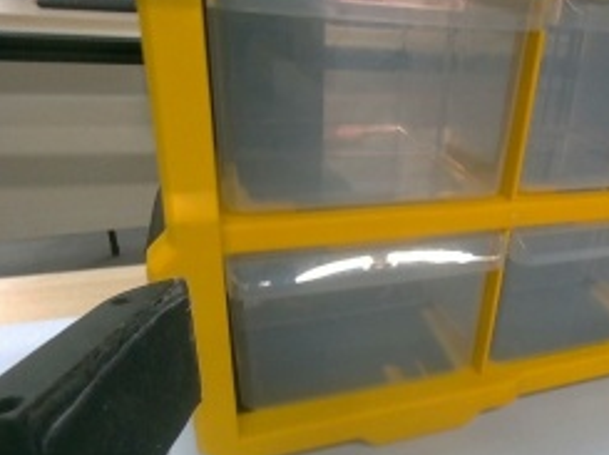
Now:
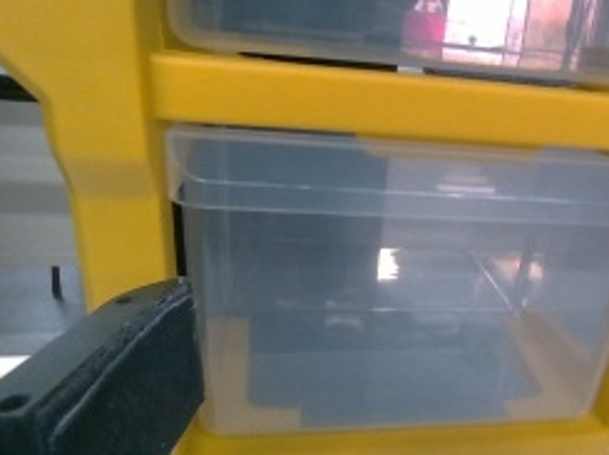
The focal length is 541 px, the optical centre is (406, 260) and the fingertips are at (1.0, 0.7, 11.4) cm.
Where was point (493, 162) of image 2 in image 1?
out of view
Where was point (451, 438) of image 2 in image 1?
[404, 209]
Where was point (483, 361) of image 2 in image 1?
[416, 170]
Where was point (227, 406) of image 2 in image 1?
[243, 197]
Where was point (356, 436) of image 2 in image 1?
[336, 211]
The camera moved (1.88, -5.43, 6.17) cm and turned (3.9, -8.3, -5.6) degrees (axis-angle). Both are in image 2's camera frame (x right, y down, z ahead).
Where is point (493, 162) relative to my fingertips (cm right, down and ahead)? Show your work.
Match in image 1: out of view, so can't triangulate
Depth ≈ 11.6 cm
Right of the camera = (x - centre x) × depth / focal length = (493 - 406) × 11.6 / 541 = 1.9 cm
Down from the camera = (y - centre y) × depth / focal length = (162 - 260) × 11.6 / 541 = -2.1 cm
From the fingertips = (right, down, depth) - fingertips = (1.9, -2.1, 11.6) - (1.0, 0.7, 11.4) = (0.9, -2.8, 0.2) cm
Is that point where the fingertips would close? no
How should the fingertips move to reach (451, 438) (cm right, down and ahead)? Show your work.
Match in image 1: (404, 209)
Lens distortion: small
With the camera's turn undone = (404, 209) rotated by (-3.9, 8.3, 5.6) degrees = (486, 250)
Parallax in y = 250 - 438 = -188 px
Pixels from centre = 250 - 260 = -10 px
Depth = (focal length × move down - pixels from centre × move ahead) / parallax = (541 × (-5.43) - (-10) × 6.17) / (-188) = (-2937.63 - (-61.7)) / (-188) = -2875.93 / (-188) = 15.3 cm
Right of the camera = (x - centre x) × depth / focal length = (451 - 406) × 15.3 / 541 = 1.3 cm
Down from the camera = (y - centre y) × depth / focal length = (438 - 260) × 15.3 / 541 = 5.0 cm
From the fingertips = (right, down, depth) - fingertips = (1.3, 5.0, 15.3) - (1.0, 0.7, 11.4) = (0.3, 4.3, 3.9) cm
Is that point where the fingertips would close? no
